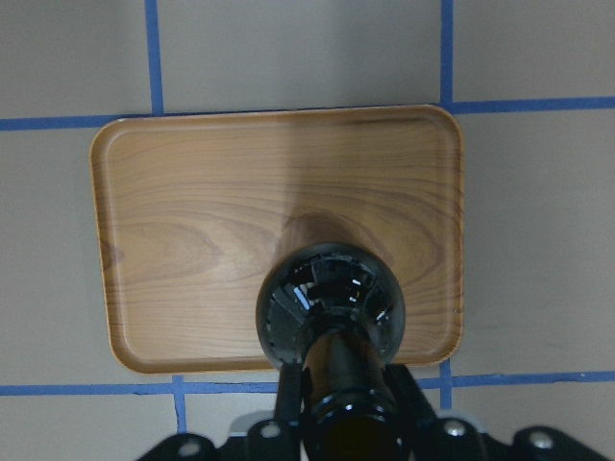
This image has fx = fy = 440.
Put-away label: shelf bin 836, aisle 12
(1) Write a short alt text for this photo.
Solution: A robot gripper holds a dark brown object over a shiny black round item on a wooden tray.
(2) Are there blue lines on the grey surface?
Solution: Yes, there are.
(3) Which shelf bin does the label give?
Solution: The label gives shelf bin 836.
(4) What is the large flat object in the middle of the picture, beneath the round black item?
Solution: A wooden tray
(5) Given the spot at (x=562, y=60) and the bottle near (x=332, y=308), return the one farther from the camera.
Solution: Looks like the spot at (x=562, y=60).
